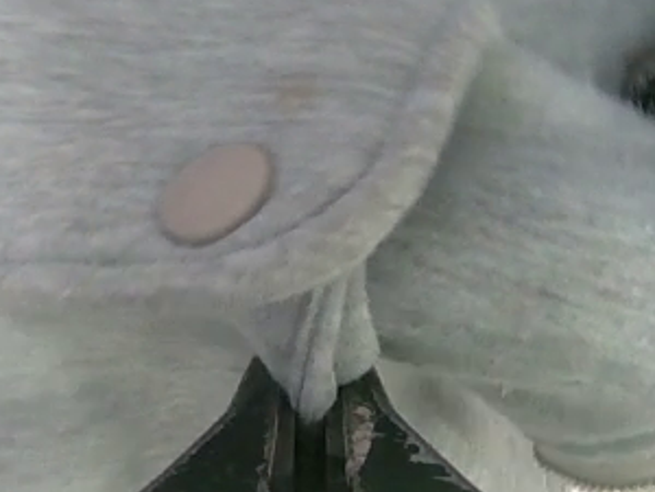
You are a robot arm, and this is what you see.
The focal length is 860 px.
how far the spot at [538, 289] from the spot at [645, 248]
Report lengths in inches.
Around 0.6 in
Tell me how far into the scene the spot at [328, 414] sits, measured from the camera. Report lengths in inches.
Around 4.3 in
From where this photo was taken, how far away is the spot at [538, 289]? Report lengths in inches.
Around 5.0 in
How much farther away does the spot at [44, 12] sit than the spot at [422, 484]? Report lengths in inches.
Around 2.7 in
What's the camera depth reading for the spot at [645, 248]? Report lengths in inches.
Around 4.8 in
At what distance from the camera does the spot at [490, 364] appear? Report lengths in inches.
Around 5.2 in
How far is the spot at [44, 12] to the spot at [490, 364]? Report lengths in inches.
Around 3.9 in
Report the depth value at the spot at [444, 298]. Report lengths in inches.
Around 5.1 in
